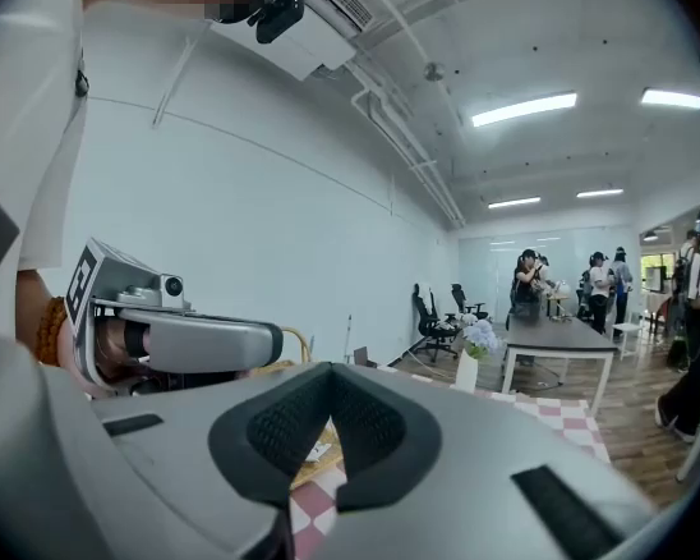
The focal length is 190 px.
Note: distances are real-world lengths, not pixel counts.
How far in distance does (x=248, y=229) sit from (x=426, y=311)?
261.6cm

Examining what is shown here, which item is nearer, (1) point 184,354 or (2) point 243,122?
(1) point 184,354

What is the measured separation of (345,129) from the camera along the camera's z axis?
67.67 inches

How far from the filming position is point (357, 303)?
1852mm

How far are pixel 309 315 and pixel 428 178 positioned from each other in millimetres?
2518

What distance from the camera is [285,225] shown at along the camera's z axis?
4.074ft

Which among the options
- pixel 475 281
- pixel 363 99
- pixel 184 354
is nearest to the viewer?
pixel 184 354

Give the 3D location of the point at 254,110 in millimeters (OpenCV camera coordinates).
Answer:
(-663, -1211, 977)

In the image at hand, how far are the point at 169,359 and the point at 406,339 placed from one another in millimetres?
2957

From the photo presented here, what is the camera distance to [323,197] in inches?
59.30

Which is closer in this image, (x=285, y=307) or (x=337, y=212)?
(x=285, y=307)

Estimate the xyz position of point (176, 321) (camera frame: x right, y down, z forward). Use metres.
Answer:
(-0.094, 0.025, 0.082)

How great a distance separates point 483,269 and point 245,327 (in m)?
5.398

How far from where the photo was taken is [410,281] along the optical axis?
2.817 m

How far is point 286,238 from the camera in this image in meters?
1.254

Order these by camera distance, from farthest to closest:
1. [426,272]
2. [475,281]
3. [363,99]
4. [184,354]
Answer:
[475,281], [426,272], [363,99], [184,354]

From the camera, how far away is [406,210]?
2.784 meters

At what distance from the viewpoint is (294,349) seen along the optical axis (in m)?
1.329

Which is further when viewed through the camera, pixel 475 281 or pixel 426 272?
pixel 475 281

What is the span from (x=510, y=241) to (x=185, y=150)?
5704 mm

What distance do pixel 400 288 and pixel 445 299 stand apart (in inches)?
86.53

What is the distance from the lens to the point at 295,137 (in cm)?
126.3

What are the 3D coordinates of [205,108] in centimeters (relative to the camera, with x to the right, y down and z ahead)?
(-88.3, -105.9, 72.3)
